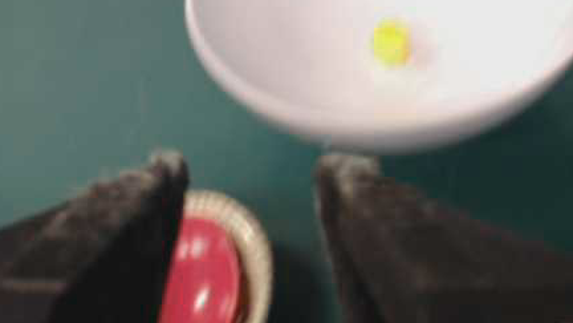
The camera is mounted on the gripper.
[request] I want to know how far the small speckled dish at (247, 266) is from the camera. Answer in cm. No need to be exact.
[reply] about 30 centimeters
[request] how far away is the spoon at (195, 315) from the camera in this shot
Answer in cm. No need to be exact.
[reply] about 29 centimeters
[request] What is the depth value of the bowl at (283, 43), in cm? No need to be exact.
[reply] about 36 centimeters
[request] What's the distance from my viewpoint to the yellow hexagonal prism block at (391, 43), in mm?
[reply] about 350 millimeters
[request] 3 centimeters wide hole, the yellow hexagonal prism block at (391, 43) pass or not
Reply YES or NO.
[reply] YES
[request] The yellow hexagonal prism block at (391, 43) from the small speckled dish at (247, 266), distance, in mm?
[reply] about 113 millimeters
